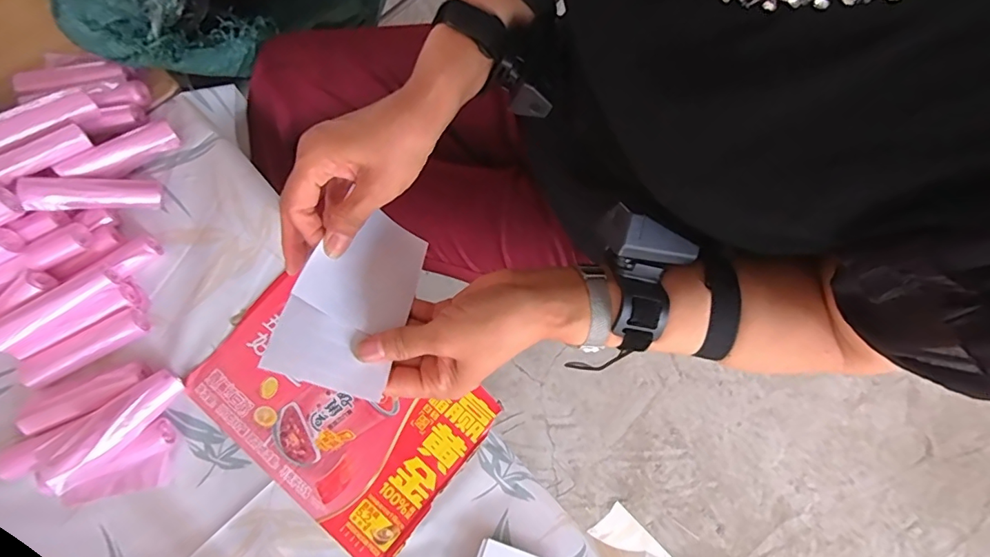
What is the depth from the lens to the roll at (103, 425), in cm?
47.1
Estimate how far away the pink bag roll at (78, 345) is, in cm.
51.1
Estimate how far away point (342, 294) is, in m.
0.357
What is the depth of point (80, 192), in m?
0.509
